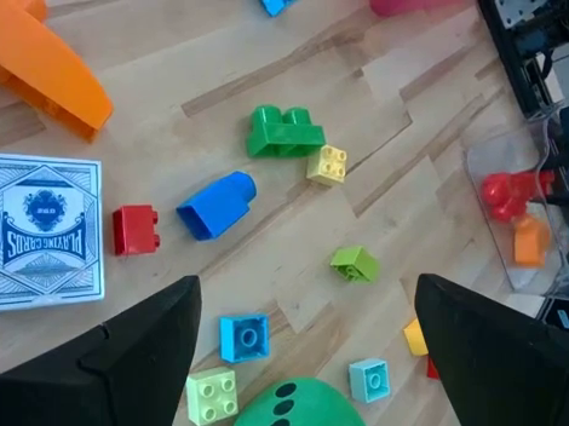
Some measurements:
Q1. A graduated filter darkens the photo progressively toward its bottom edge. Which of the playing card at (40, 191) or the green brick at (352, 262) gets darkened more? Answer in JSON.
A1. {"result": "the green brick"}

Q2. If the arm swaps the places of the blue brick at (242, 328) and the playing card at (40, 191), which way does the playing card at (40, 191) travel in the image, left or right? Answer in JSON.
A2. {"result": "right"}

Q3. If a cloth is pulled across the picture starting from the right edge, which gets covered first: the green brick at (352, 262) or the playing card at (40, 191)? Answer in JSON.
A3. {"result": "the green brick"}

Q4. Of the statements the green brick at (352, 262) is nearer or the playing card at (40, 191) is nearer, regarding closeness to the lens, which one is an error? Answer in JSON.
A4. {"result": "the green brick is nearer"}

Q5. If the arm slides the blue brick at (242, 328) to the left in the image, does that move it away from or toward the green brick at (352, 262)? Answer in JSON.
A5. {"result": "away from"}

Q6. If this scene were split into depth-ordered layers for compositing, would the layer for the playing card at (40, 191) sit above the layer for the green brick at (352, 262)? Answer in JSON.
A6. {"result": "yes"}

